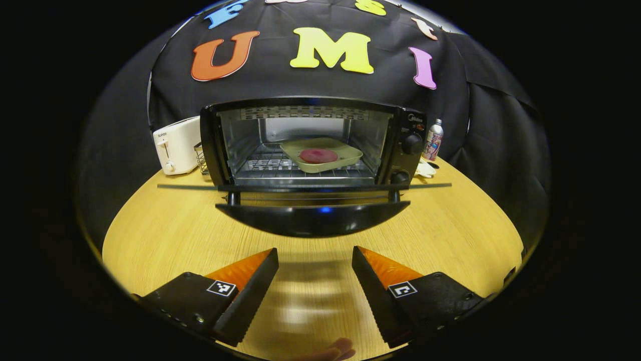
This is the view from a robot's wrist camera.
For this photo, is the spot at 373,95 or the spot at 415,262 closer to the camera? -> the spot at 415,262
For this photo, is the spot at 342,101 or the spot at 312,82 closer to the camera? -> the spot at 342,101
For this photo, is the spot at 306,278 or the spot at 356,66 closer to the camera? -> the spot at 306,278
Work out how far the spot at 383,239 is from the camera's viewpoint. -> 19.5 cm
